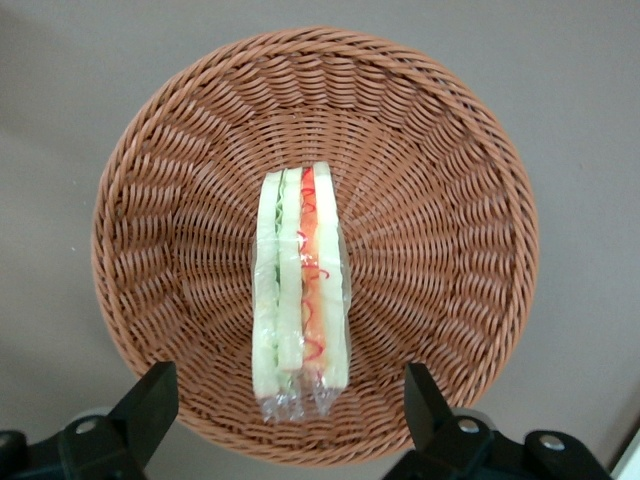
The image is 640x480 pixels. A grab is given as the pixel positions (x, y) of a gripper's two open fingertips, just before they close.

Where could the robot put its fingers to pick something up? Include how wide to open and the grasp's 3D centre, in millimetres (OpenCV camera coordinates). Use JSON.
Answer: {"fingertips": [[223, 331], [381, 318]], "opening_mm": 87, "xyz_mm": [-12, 44, 212]}

